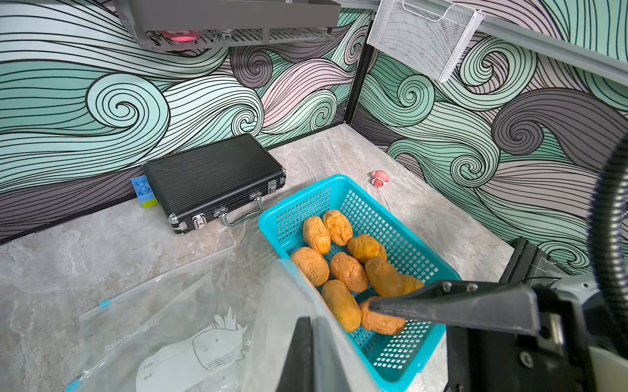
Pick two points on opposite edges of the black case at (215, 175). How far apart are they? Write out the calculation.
Actual size ≈ 22.9 cm
Edge pixels: (207, 145), (229, 225)
Size in pixels = sqrt((229 - 207)^2 + (225 - 145)^2) = 83 px
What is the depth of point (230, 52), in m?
0.536
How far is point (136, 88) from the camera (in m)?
0.461
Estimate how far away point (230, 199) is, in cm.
53.3
